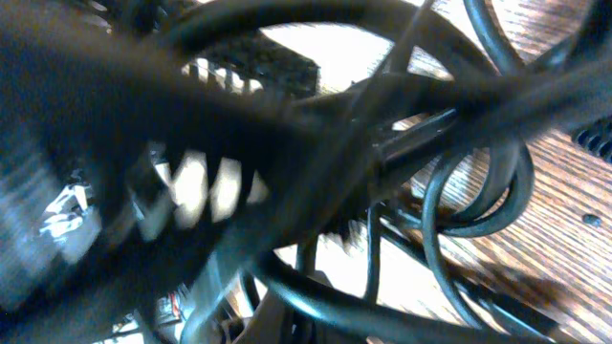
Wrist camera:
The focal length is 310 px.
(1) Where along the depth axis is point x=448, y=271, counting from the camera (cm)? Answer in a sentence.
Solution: Along the camera's viewing axis, point x=448, y=271 is 12 cm out.
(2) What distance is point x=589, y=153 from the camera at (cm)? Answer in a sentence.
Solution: The camera sees point x=589, y=153 at a depth of 9 cm.
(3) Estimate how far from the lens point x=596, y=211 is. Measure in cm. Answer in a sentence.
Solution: The estimated depth of point x=596, y=211 from the camera is 9 cm.
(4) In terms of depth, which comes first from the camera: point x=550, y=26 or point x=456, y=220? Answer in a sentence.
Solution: From the camera's viewpoint, the closer of point x=550, y=26 and point x=456, y=220 is point x=550, y=26.
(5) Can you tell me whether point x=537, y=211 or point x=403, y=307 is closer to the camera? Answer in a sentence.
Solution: In this photo, of point x=537, y=211 and point x=403, y=307, the one closer to the camera is point x=537, y=211.
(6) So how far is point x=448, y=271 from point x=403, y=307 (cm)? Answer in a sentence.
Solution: A string stretched from point x=448, y=271 to point x=403, y=307 would measure 4 cm.
